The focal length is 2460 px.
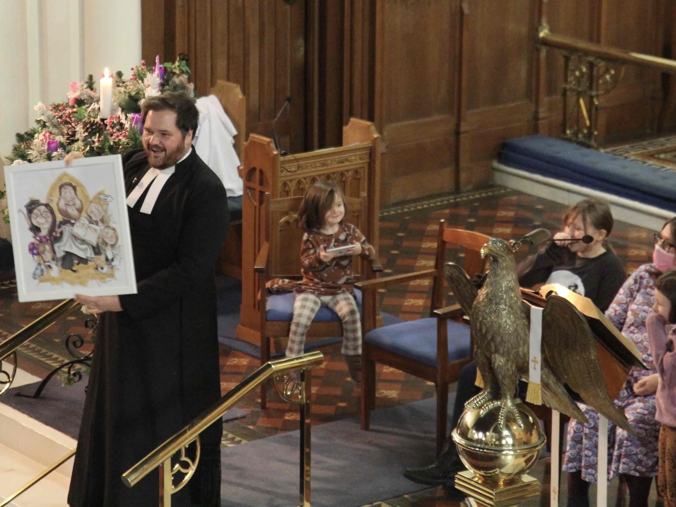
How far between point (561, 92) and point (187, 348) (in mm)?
12937

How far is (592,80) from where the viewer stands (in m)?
20.2

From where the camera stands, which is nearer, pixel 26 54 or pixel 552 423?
pixel 552 423

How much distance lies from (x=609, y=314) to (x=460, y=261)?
21.1 feet

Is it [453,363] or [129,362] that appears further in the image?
[453,363]

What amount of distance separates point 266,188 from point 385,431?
2.13 metres

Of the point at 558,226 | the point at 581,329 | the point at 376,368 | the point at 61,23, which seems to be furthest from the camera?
the point at 558,226

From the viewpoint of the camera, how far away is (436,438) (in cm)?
1068

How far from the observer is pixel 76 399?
11.3 meters

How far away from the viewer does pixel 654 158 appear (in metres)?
20.0

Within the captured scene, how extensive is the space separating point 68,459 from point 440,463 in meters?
1.51

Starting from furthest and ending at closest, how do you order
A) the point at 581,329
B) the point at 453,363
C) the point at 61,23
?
the point at 61,23, the point at 453,363, the point at 581,329

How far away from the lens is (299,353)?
1161 cm

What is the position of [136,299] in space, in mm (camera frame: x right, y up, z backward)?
(-624, -143, -7634)

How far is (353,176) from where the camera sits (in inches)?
525

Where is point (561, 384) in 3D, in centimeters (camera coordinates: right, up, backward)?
(43, -25, -468)

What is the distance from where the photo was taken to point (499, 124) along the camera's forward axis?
19.9m

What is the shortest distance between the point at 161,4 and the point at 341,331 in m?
5.44

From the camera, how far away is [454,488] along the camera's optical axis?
9645 mm

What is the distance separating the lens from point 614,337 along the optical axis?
4.74m

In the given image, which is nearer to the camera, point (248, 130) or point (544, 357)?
point (544, 357)

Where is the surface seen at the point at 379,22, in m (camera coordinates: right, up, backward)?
(0.30, 1.68, -17.89)

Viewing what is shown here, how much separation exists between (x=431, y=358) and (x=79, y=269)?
3265 millimetres
